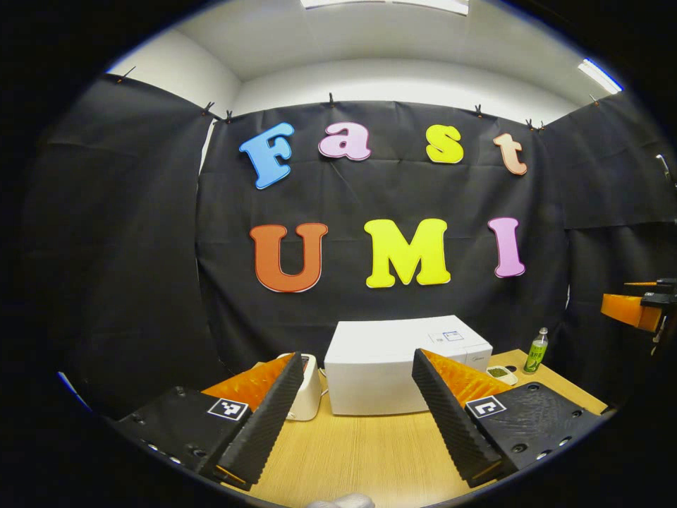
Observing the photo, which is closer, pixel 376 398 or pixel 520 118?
pixel 376 398

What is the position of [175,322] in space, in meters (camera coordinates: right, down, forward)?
(-0.633, 0.287, 0.662)

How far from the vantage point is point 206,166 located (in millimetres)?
841

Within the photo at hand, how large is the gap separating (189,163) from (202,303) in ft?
2.204

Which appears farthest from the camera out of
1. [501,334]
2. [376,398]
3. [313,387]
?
[501,334]

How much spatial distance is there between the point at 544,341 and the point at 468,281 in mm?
426

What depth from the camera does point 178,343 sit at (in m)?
0.648

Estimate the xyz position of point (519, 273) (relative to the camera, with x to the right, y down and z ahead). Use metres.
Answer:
(0.788, 0.095, 0.753)

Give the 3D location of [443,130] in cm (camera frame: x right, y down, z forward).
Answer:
(46.3, -65.1, 81.1)

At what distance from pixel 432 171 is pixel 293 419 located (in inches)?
42.38

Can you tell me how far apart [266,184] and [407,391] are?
3.040 feet

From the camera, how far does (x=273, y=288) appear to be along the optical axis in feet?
2.699

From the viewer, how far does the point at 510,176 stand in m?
0.766

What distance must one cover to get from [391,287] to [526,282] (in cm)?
63.0

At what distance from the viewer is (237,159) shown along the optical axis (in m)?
0.856

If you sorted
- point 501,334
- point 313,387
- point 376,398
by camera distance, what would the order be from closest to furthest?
point 376,398
point 313,387
point 501,334

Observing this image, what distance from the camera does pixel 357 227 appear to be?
84.1cm

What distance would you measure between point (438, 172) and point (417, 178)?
0.340ft

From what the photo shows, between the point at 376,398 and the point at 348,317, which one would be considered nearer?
the point at 376,398

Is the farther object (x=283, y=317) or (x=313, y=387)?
(x=283, y=317)

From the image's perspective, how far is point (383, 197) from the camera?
2.740 feet

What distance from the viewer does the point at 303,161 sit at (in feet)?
2.797

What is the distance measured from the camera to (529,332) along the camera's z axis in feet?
2.270
